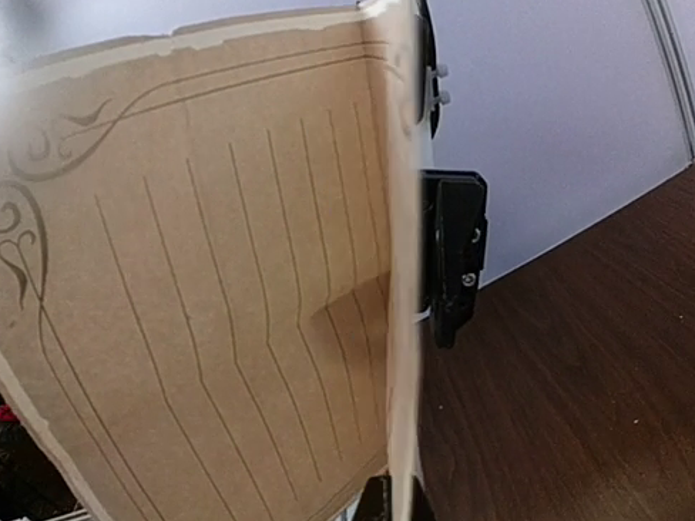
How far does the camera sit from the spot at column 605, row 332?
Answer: 526 mm.
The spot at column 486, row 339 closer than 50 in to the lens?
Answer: Yes.
